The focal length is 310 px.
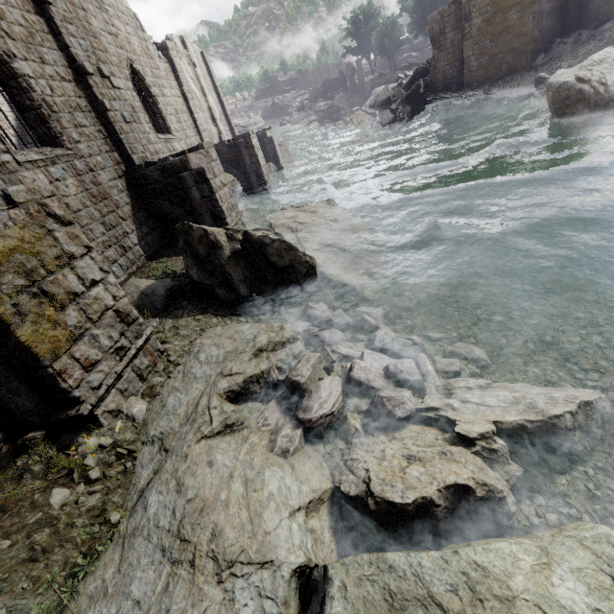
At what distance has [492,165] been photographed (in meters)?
15.0

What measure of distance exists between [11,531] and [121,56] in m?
17.1

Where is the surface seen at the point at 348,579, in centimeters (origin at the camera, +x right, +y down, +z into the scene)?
(38, 249, 280)

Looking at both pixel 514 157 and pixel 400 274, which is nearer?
pixel 400 274

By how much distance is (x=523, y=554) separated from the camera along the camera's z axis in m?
2.66

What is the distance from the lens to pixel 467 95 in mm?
27703

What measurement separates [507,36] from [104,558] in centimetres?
3770

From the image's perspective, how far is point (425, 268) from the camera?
9383 mm

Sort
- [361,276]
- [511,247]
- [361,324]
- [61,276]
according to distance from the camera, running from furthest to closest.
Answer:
[511,247]
[361,276]
[361,324]
[61,276]

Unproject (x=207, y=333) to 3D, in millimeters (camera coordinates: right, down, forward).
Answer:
(-2361, 627, 7301)

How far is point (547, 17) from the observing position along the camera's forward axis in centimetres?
2378

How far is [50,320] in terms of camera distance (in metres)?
4.43

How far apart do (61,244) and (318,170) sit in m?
23.6

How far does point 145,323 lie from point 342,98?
66302 millimetres

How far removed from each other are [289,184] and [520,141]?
1386cm

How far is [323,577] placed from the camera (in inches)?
117

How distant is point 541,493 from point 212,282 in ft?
24.9

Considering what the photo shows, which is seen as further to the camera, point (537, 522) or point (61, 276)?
point (61, 276)

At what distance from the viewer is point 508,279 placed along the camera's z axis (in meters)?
8.21

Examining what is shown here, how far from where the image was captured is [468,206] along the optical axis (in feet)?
41.8

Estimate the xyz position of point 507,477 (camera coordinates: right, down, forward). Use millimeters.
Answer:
(2504, 2132, 3844)

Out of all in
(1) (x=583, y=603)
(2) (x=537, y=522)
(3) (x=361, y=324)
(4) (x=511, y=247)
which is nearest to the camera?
(1) (x=583, y=603)

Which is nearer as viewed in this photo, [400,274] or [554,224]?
[400,274]
